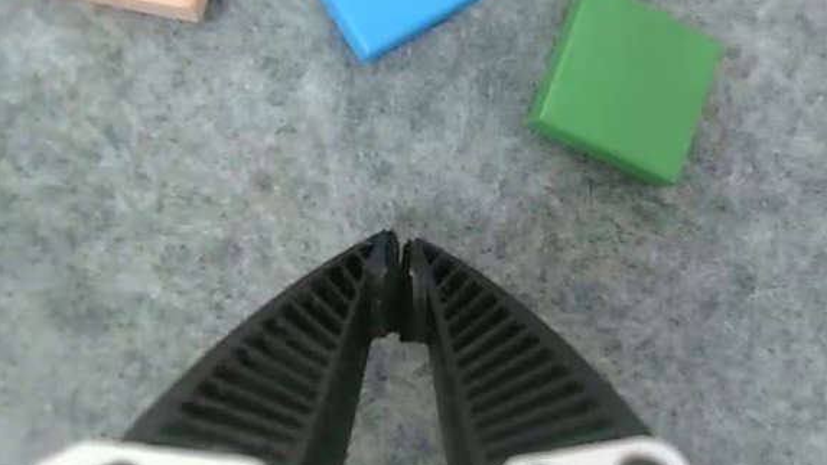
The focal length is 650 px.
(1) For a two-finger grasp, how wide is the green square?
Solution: 36 mm.
